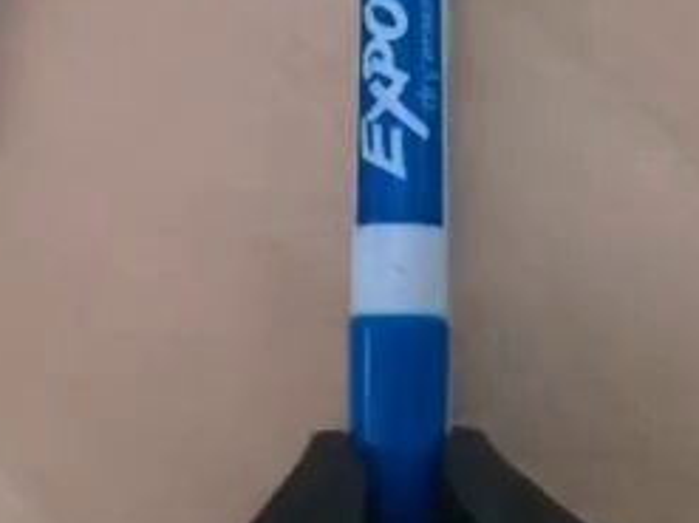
Point (x=621, y=173) sits 11.4 cm from the camera.
The camera sees point (x=219, y=24) at a depth of 12.9 cm.
In camera coordinates, point (x=607, y=80) has a depth of 11.6 cm.
The camera sees point (x=462, y=318) at a depth of 11.6 cm.
From the viewpoint of this photo, point (x=411, y=1) is 10.8 cm away.
